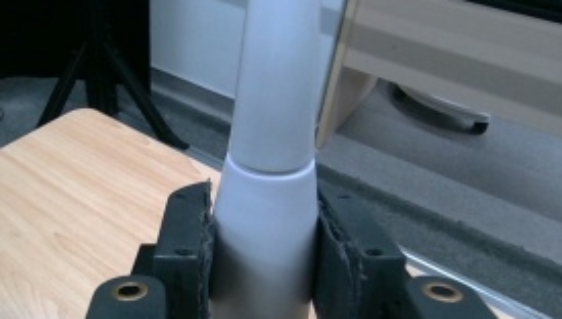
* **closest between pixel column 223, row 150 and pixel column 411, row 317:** Pixel column 411, row 317
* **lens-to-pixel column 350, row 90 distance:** 166.2 cm
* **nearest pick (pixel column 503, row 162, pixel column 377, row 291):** Pixel column 377, row 291
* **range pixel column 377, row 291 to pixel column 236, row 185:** 3.1 cm
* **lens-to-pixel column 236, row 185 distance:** 8.5 cm
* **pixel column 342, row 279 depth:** 8.0 cm
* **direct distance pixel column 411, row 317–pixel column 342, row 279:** 1.5 cm
